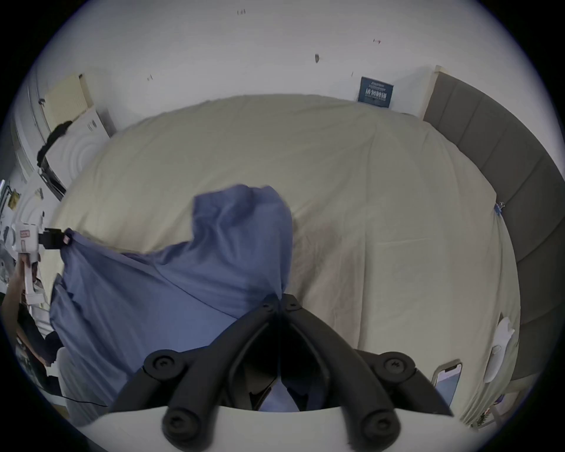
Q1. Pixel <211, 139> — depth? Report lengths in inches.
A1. Estimated at 15.6 in.

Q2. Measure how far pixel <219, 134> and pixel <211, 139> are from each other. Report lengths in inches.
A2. I get 1.3 in.

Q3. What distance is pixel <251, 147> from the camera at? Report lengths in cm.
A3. Close to 34.5 cm.

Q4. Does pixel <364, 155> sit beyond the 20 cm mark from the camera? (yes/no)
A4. Yes

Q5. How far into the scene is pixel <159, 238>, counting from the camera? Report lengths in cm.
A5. That's 23.4 cm.

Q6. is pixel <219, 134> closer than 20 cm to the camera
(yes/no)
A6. No

